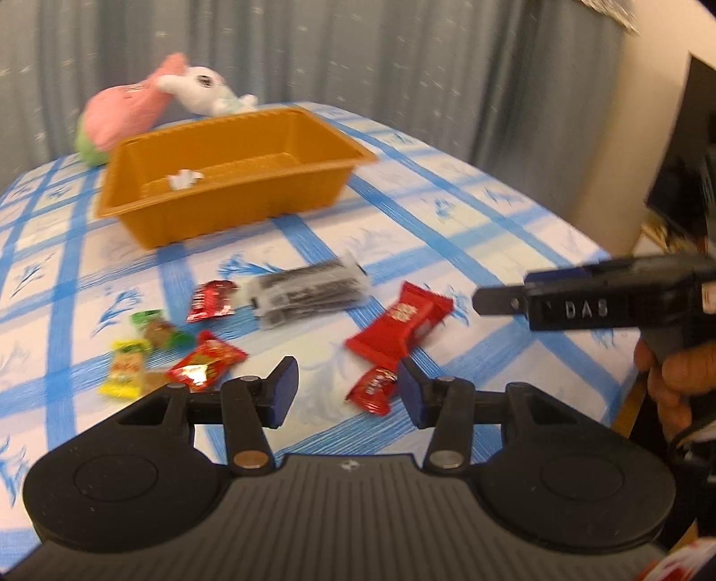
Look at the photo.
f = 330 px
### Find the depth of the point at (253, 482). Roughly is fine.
5 centimetres.

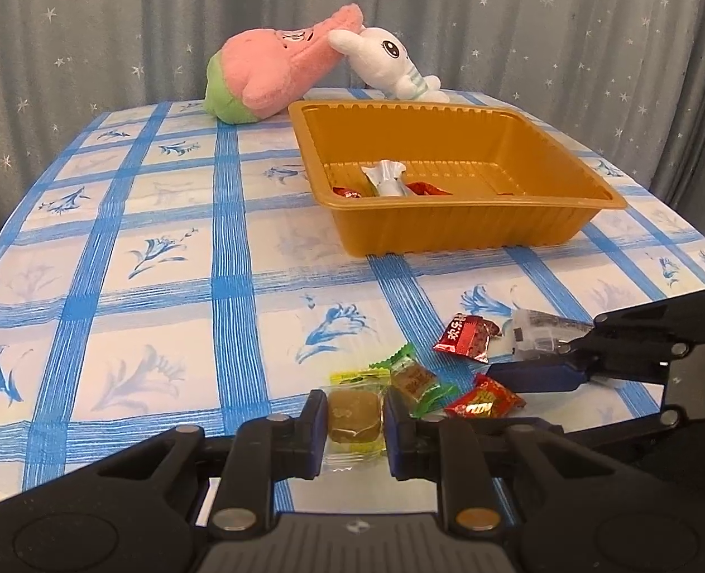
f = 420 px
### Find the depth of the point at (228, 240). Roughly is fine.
32 centimetres.

